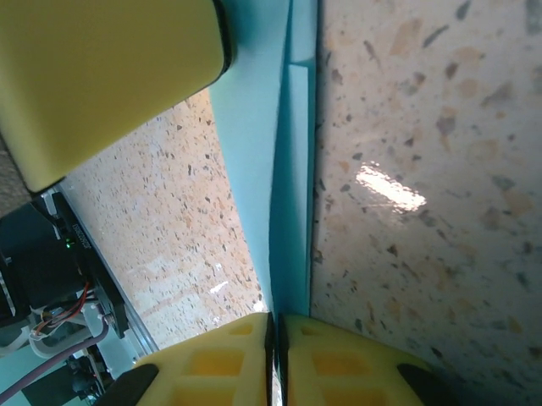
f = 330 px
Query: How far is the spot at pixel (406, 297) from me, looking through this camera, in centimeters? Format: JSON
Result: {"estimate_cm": 6.2}
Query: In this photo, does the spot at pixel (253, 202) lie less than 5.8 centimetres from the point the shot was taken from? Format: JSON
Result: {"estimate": false}
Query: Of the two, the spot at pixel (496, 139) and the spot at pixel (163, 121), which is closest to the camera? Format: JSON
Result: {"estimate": "spot at pixel (496, 139)"}
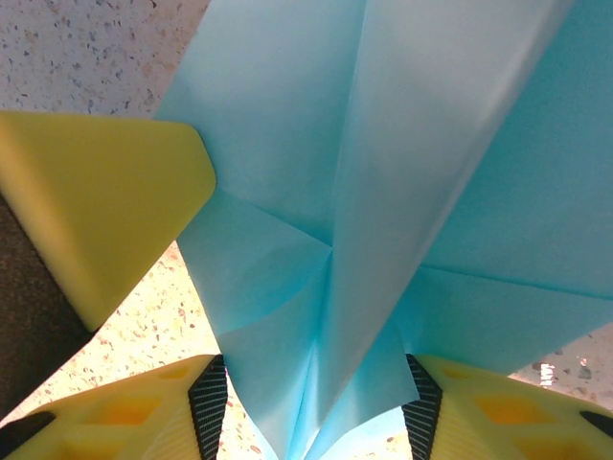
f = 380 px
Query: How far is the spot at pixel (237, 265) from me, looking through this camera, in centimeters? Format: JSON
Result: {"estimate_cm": 9.7}
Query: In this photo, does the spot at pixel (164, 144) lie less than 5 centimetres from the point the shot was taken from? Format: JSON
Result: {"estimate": false}
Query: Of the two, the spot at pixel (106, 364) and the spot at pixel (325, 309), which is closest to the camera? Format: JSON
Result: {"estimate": "spot at pixel (325, 309)"}
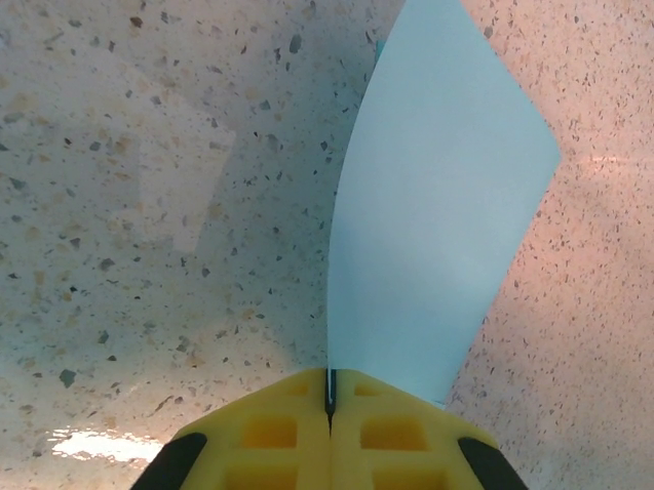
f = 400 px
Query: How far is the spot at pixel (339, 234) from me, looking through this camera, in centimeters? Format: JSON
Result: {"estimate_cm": 13.0}
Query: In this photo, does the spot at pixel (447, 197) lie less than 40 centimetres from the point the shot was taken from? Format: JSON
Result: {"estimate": true}
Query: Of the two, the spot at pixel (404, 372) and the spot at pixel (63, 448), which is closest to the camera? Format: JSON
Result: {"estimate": "spot at pixel (63, 448)"}
